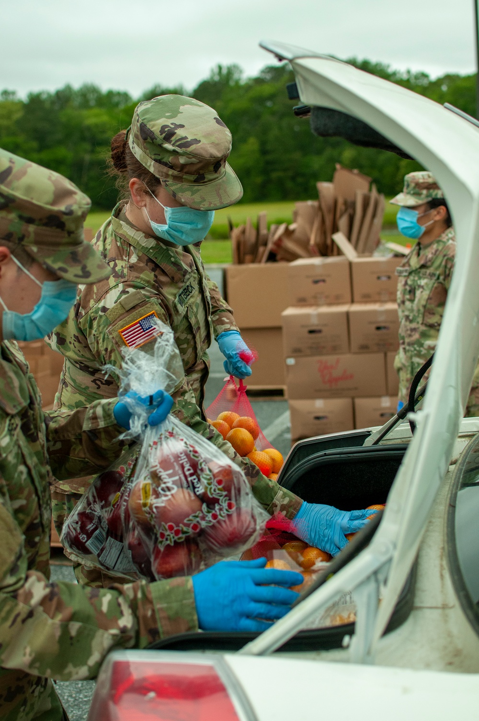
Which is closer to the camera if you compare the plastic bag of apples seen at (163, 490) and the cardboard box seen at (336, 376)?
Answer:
plastic bag of apples
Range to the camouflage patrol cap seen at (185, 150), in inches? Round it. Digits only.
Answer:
71
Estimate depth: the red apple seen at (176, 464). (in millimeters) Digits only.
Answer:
1521
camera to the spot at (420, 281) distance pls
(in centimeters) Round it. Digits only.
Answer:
371
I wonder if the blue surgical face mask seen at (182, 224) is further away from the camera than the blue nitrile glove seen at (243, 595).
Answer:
yes
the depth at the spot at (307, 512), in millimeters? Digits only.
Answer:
1779
